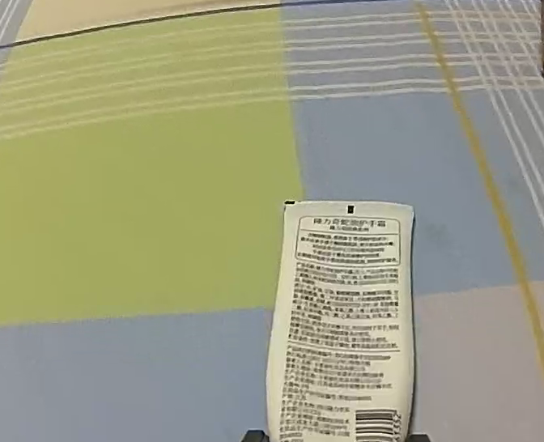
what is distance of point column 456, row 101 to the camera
249 millimeters

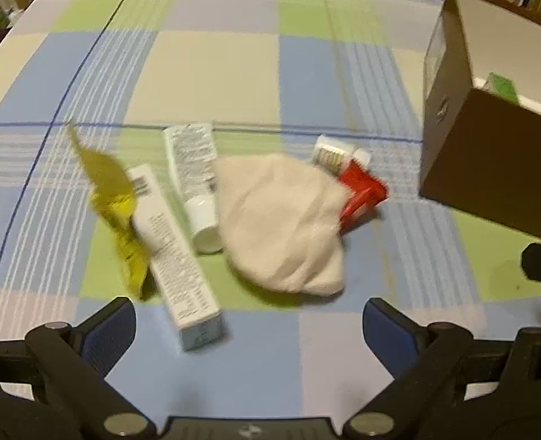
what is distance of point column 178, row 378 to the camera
243 millimeters

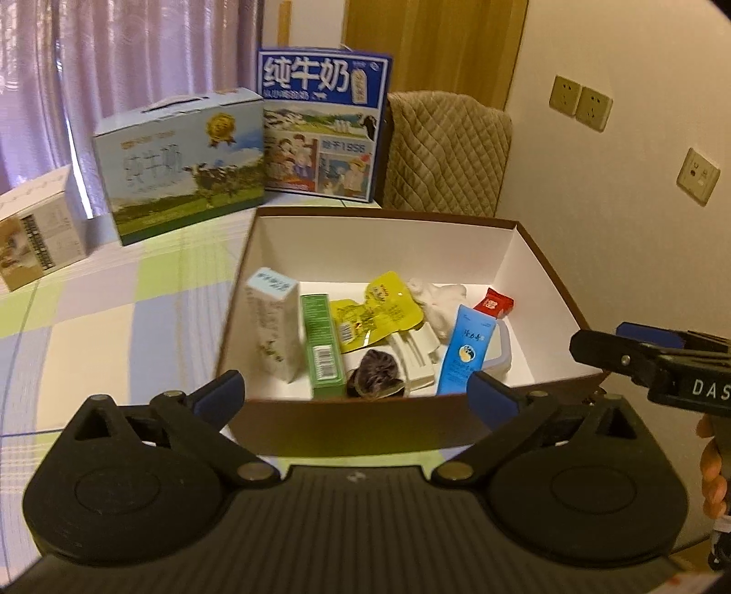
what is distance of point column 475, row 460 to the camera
63 millimeters

